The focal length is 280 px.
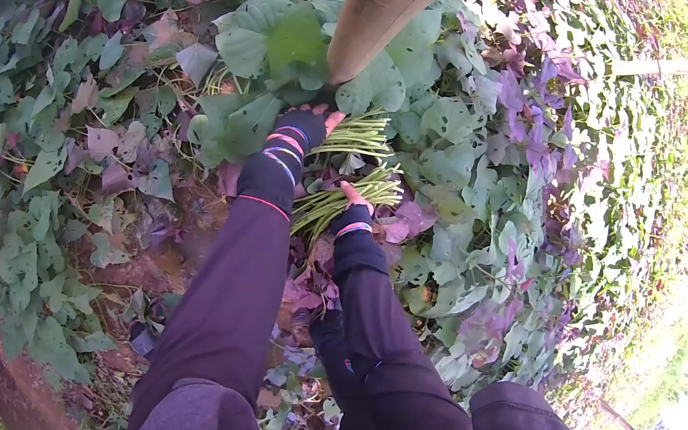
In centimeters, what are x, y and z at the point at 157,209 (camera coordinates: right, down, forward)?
(-50.9, -1.8, 64.3)

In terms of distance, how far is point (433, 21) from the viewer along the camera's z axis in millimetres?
369

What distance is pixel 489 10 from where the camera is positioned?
603 mm

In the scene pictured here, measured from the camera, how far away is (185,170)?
25.07 inches

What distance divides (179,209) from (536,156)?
95.7 cm

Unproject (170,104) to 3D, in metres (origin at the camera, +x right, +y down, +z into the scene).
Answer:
(-0.437, -0.277, 0.565)

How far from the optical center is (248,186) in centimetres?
32.8

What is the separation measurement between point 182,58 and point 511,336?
120.0 cm

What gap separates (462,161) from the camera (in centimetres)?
53.3

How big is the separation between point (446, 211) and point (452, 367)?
38.7 cm

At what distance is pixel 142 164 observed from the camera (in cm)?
55.9

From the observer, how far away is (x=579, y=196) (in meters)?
0.792

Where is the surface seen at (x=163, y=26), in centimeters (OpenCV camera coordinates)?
(-43.5, -44.7, 44.7)

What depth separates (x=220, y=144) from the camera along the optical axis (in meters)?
0.462

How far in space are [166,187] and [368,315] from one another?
0.575 metres

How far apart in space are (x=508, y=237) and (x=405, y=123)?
384 millimetres

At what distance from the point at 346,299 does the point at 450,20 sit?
638mm

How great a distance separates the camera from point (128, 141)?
532 millimetres
